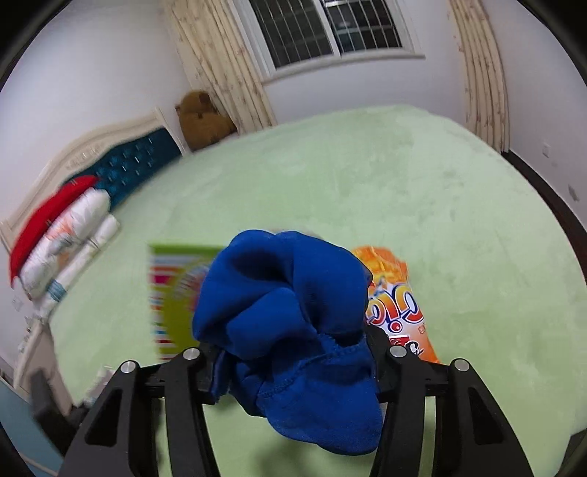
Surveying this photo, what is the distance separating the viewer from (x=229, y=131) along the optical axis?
199.0 cm

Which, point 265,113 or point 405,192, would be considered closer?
point 405,192

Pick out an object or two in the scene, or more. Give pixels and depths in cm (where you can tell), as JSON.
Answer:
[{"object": "orange snack bag", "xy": [396, 305]}, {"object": "crumpled blue cloth", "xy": [290, 323], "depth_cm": 7.5}]

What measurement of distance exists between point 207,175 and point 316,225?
731mm

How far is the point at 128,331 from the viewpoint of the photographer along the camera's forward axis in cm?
28.7

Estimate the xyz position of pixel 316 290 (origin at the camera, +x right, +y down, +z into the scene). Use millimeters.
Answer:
(8, 13, 80)

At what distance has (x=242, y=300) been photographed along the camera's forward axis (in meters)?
0.08

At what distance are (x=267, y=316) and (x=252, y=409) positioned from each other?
1.83 inches

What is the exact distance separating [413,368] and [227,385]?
7.3 centimetres

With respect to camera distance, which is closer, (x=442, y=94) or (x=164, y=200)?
(x=164, y=200)

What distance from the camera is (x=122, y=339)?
0.905 ft

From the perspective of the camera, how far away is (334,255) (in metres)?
0.09

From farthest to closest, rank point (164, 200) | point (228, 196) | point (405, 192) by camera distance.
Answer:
point (164, 200) > point (228, 196) > point (405, 192)

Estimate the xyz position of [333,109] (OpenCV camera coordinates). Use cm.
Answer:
(34.9, -133.1, 173.6)

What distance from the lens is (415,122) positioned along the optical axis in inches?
25.60

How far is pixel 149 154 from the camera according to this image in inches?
57.51

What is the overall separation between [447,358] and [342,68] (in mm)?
2191

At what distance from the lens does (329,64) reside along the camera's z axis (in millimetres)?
1460
